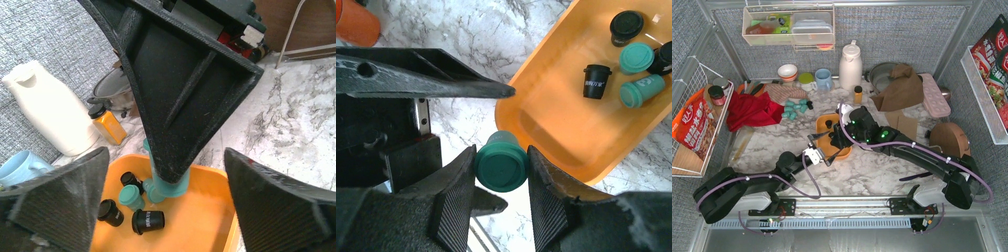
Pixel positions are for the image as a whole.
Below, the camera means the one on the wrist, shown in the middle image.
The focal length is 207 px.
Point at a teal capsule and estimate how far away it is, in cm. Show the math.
Pixel: (499, 167)
Edges: (486, 143), (517, 187)
Span in the image = √((517 − 486)² + (187 − 143)²) = 54 px
Physical span ≈ 3.2 cm
Depth = focal length × physical span / span in the image = 207 × 3.2 / 54 = 12.3 cm
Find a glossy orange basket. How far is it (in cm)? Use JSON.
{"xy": [556, 131], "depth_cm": 31.2}
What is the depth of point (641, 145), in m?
0.274
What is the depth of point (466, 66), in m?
0.146
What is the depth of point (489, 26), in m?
0.367
